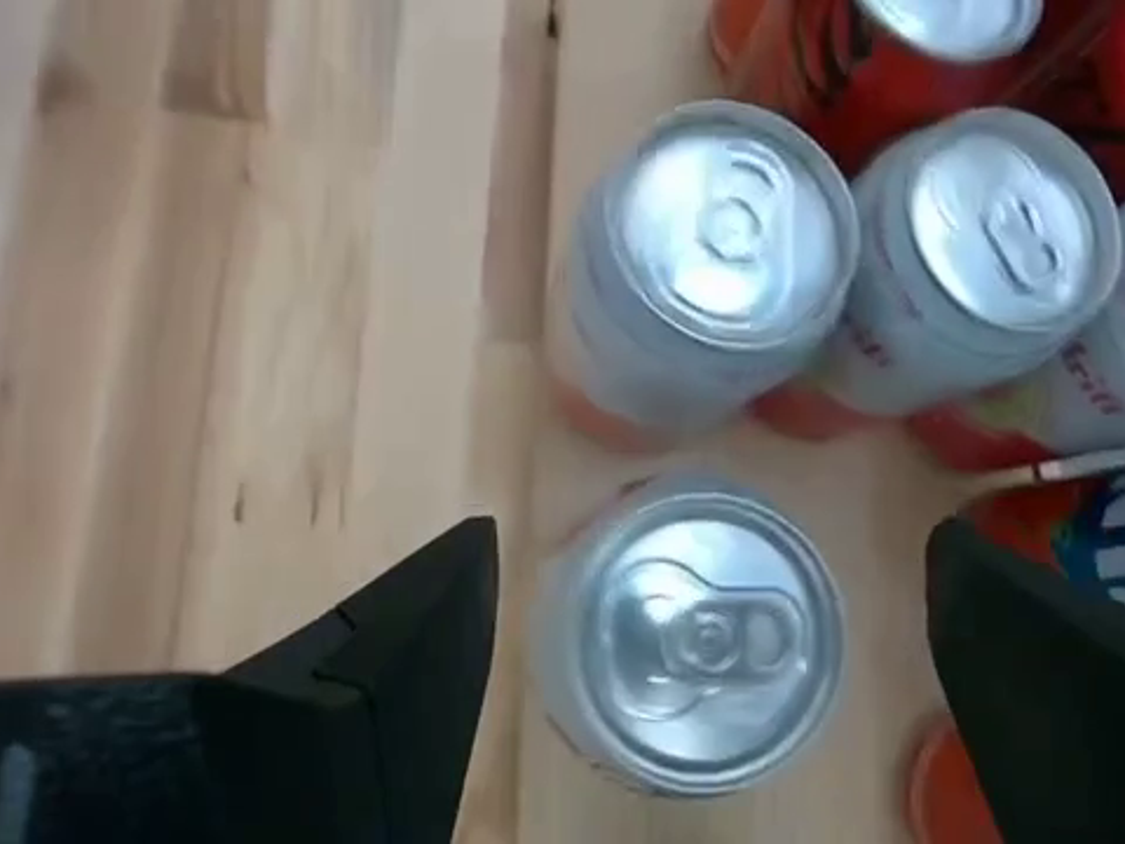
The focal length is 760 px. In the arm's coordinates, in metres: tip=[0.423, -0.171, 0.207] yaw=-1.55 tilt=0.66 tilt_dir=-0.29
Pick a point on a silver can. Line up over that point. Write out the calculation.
Silver can: at (687, 627)
Spot straight below the gripper: (655, 571)
Gap right in the image ≈ 0.006 m
Gap up in the image ≈ -0.010 m
Image right, in the arm's axes = (cos(yaw), sin(yaw)) = (cos(-1.55), sin(-1.55)) = (0.021, -1.000)
Image up, in the arm's axes = (-sin(yaw), cos(yaw)) = (1.000, 0.021)
Move = gap right × image right + gap up × image up = 0.006 × (0.021, -1.000) + (-0.010) × (1.000, 0.021) = (-0.010, -0.006) m
New position = tip + move = (0.423, -0.171) + (-0.010, -0.006) = (0.413, -0.177) m
Length of the move = √((-0.010)² + (-0.006)²) = 0.012 m
Already lined up (within 0.02 m)? 0.012 < 0.02, so yes
